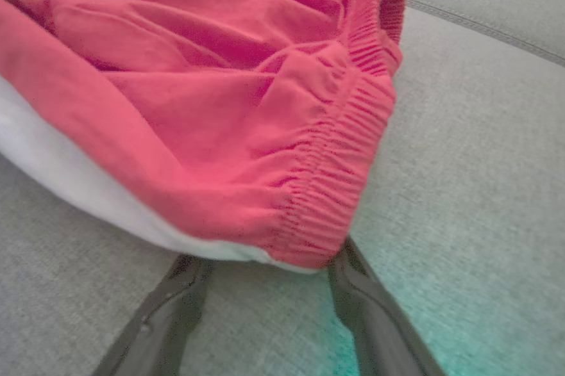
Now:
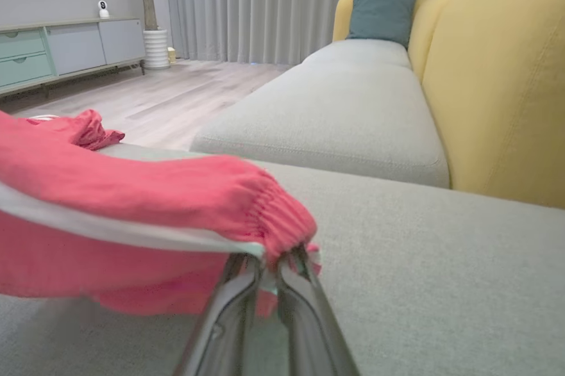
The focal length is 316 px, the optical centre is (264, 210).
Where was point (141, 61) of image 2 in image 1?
out of view
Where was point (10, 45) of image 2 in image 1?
out of view
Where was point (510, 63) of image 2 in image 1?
out of view
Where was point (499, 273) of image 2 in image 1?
out of view
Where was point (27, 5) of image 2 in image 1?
out of view
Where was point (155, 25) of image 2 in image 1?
out of view
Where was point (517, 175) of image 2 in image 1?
out of view
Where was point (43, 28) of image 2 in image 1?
out of view
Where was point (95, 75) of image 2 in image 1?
out of view
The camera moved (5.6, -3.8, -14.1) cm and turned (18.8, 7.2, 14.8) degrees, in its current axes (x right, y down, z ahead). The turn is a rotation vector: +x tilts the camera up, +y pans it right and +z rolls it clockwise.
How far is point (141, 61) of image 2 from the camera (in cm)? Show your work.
In image 1: out of view, so can't triangulate
Depth ≈ 307.9 cm
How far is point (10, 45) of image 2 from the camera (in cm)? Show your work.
In image 1: out of view, so can't triangulate
Depth ≈ 188.7 cm
